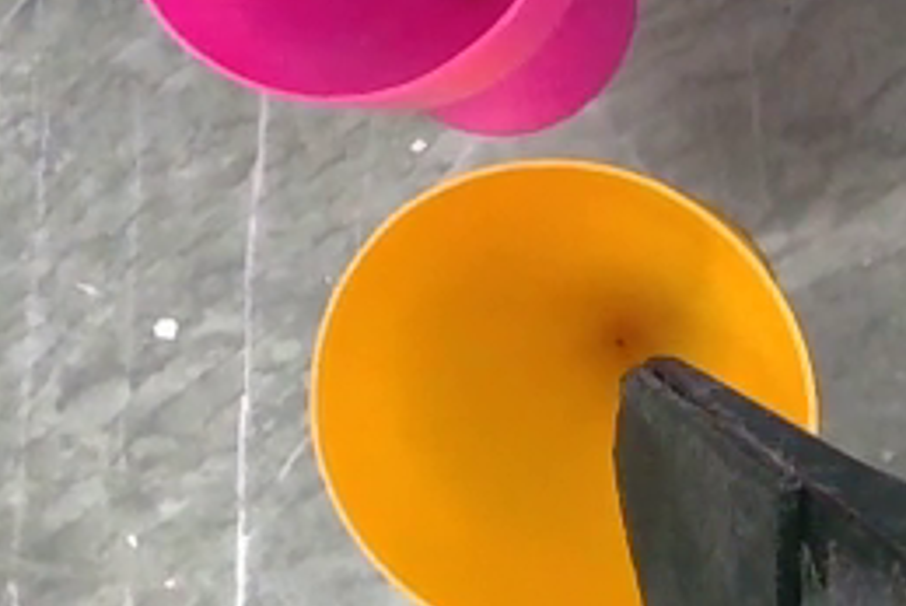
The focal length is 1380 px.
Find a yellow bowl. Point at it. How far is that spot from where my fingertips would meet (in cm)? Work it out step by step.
Where the fingertips would meet: at (245, 373), depth ≈ 14.9 cm
Yellow bowl: at (484, 331), depth ≈ 27.2 cm
Ahead = object depth − fingertip depth = 27.2 − 14.9 = 12.3 cm
Right of the fingertips ≈ 4.4 cm
Down from the fingertips ≈ 0.5 cm
Distance = √(ahead² + right² + down²) = √(12.3² + 4.4² + 0.5²) = 13.1 cm
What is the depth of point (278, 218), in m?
0.418
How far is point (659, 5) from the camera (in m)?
0.380
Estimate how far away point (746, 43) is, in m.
0.373
